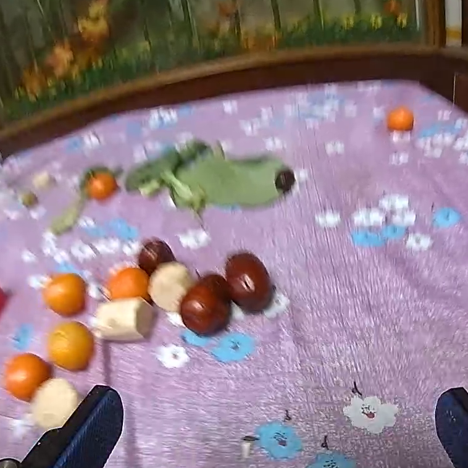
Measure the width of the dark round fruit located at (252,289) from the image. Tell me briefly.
That'd be about 26mm.
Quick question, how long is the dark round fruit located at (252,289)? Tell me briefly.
Roughly 40mm.
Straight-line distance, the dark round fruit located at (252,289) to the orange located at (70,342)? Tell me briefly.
Roughly 124mm.
